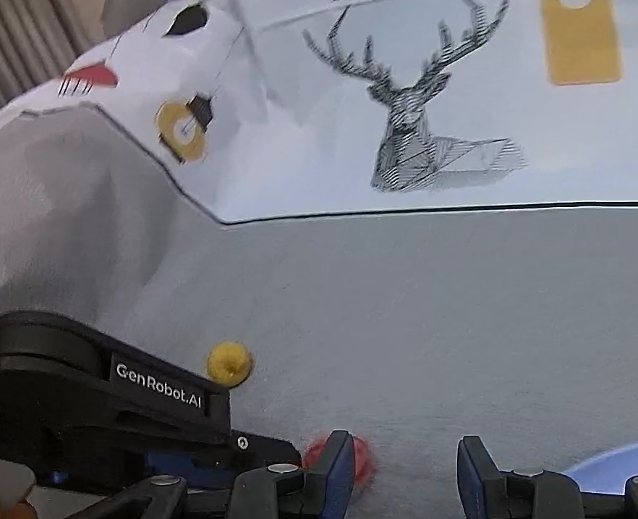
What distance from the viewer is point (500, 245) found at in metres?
0.337

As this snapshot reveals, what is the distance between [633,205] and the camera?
0.319 m

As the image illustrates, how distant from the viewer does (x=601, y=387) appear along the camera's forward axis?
23.2 cm

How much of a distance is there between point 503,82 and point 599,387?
0.284 meters

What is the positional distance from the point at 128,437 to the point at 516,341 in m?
0.202

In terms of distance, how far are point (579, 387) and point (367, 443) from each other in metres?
0.110

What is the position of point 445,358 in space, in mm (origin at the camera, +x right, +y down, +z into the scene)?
(68, 53, 284)

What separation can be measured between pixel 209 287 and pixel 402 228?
15.5cm

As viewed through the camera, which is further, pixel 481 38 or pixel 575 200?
pixel 481 38

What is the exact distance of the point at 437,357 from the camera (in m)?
0.288

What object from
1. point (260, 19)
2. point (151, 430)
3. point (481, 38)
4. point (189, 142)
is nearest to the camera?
point (151, 430)

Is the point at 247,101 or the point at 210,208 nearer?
the point at 210,208

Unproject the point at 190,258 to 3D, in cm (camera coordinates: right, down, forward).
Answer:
(-11.0, -0.3, 45.5)

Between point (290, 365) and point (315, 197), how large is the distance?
0.597 feet

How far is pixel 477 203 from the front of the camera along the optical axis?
38.0cm

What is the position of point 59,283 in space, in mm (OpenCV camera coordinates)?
(-194, 13, 372)

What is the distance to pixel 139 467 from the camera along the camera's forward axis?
0.642 feet

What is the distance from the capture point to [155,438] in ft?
0.567

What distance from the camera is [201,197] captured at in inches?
19.11

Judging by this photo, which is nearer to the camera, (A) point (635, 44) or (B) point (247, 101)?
(A) point (635, 44)

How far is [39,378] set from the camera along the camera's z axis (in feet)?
0.448

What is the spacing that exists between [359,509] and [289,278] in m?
0.192

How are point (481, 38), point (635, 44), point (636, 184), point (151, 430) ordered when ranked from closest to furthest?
point (151, 430)
point (636, 184)
point (635, 44)
point (481, 38)
